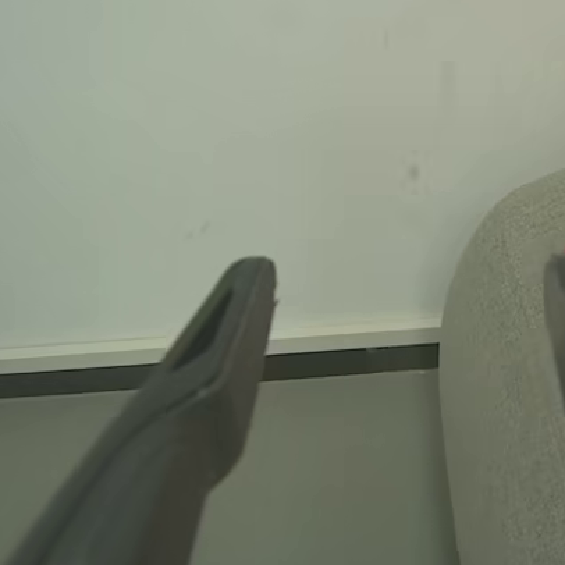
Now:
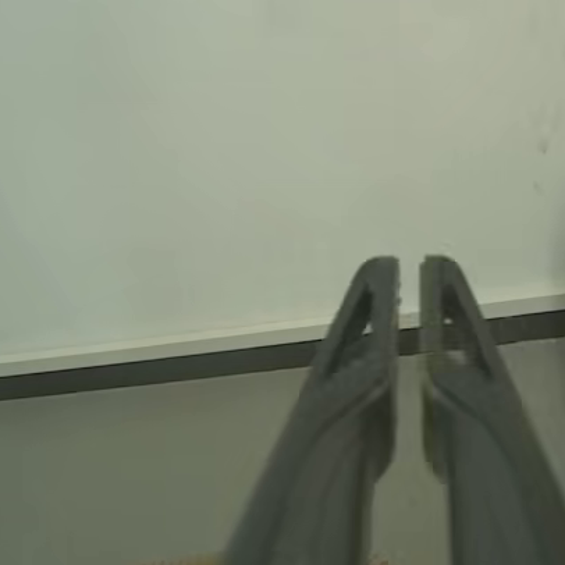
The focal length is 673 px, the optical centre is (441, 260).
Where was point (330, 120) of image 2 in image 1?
[153, 125]
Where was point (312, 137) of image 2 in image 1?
[131, 143]
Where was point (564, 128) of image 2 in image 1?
[436, 156]
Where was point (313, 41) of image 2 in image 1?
[128, 29]
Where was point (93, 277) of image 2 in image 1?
out of view
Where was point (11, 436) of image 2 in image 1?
out of view
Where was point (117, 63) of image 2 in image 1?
out of view
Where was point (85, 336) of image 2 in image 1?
out of view
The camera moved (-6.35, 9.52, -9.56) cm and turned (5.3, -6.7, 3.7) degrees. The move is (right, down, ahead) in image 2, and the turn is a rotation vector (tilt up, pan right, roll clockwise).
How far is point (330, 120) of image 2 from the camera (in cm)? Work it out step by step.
Same point in image 1: (153, 125)
Lens distortion: small
Corrected for the turn = (153, 125) rotated by (-5.3, 6.7, -3.7) degrees = (239, 208)
Parallax in x = 239 - 330 = -91 px
Pixels from centre = 239 - 441 = -202 px
Depth = (focal length * move right - pixels from centre * move ahead) / parallax = (673 * (-6.35) - (-202) * (-9.56)) / (-91) = (-4273.55 - 1931.12) / (-91) = -6204.67 / (-91) = 68.2 cm
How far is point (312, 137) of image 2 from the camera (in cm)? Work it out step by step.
Same point in image 1: (131, 143)
Lens distortion: small
Corrected for the turn = (131, 143) rotated by (-5.3, 6.7, -3.7) degrees = (220, 227)
Parallax in x = 220 - 312 = -92 px
Pixels from centre = 220 - 441 = -221 px
Depth = (focal length * move right - pixels from centre * move ahead) / parallax = (673 * (-6.35) - (-221) * (-9.56)) / (-92) = (-4273.55 - 2112.76) / (-92) = -6386.31 / (-92) = 69.4 cm
